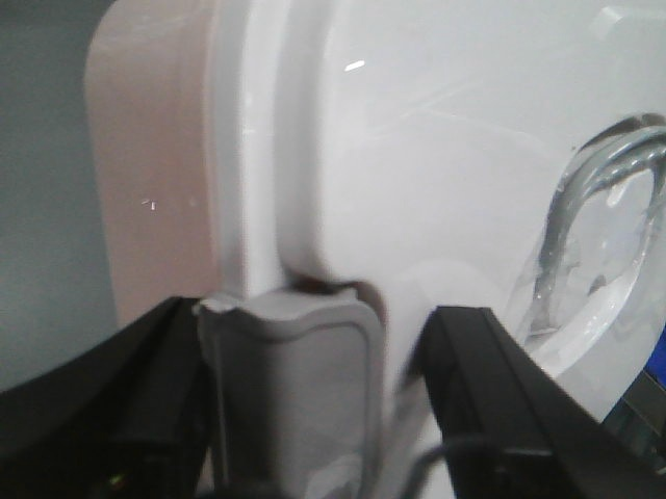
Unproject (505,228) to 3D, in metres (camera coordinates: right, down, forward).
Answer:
(0.049, 0.001, 0.137)

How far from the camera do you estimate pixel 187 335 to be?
0.314 feet

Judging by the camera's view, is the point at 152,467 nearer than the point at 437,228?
Yes

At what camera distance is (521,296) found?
0.536ft

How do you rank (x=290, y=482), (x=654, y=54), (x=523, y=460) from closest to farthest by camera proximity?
(x=523, y=460), (x=290, y=482), (x=654, y=54)

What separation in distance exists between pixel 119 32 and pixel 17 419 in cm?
7.3

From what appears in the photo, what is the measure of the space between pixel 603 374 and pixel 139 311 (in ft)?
0.927

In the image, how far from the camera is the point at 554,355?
0.234 metres

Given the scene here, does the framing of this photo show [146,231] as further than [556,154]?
No

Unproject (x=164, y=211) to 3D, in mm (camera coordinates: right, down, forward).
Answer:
(-31, -3, 103)

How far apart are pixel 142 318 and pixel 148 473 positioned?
1.22 inches

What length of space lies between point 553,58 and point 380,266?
0.069 metres

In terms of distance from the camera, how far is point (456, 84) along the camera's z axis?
4.06 inches

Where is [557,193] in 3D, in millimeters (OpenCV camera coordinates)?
(71, -10, 154)

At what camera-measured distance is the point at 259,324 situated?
0.084m

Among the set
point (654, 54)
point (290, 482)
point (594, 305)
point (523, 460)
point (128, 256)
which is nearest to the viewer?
point (523, 460)

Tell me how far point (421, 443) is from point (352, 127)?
0.299 ft

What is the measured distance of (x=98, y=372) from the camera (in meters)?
0.080

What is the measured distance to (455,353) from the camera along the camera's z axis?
0.097m

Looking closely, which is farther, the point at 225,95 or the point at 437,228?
the point at 437,228

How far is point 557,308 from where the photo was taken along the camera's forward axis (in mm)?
188

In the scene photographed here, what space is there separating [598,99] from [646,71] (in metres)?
0.028

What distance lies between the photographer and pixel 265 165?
3.46 inches
